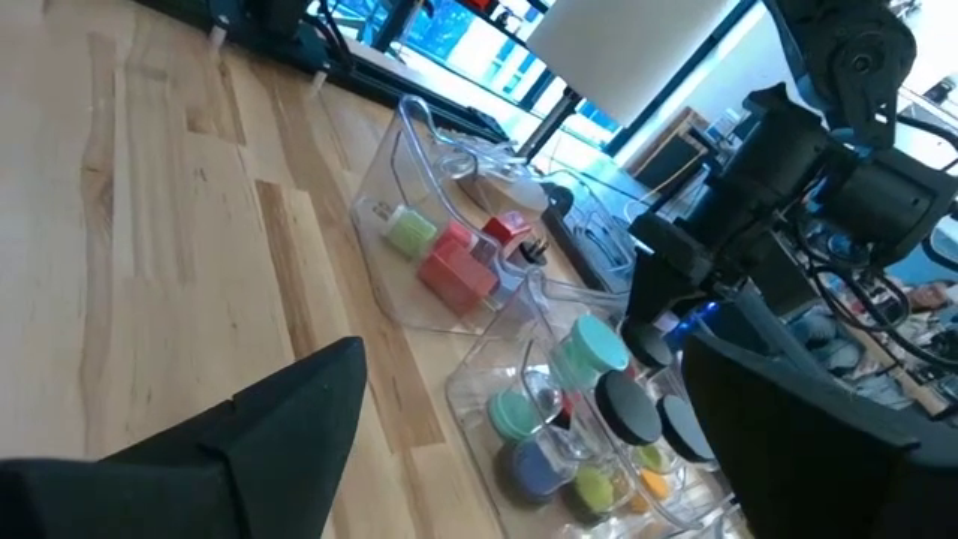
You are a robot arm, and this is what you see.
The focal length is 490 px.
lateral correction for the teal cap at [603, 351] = right
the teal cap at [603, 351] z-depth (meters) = 0.31
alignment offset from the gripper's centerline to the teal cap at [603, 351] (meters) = right: 0.06 / down: 0.10
